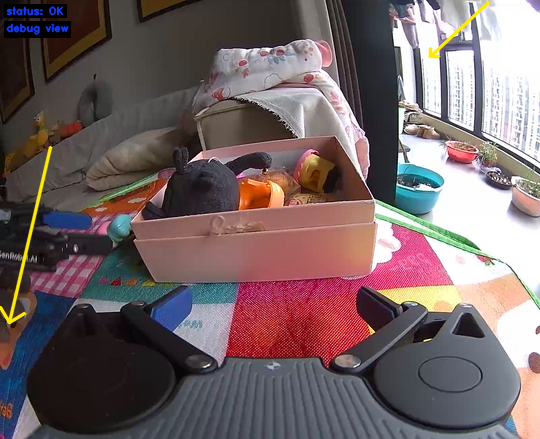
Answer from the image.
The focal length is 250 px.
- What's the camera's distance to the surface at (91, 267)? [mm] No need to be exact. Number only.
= 257
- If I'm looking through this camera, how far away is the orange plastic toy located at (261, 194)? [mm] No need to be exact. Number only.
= 224
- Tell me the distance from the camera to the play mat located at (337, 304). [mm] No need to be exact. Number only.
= 177
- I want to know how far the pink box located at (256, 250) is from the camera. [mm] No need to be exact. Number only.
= 188
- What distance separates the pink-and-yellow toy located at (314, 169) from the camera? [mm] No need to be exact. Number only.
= 299
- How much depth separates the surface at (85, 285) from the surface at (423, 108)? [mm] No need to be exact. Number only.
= 2460
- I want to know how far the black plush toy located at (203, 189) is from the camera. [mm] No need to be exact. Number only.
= 197
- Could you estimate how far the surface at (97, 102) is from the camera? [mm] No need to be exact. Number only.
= 1055
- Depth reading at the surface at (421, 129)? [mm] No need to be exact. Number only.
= 2372
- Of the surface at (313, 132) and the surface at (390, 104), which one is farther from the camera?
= surface at (390, 104)
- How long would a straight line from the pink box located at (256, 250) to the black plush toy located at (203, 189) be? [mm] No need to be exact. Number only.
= 66
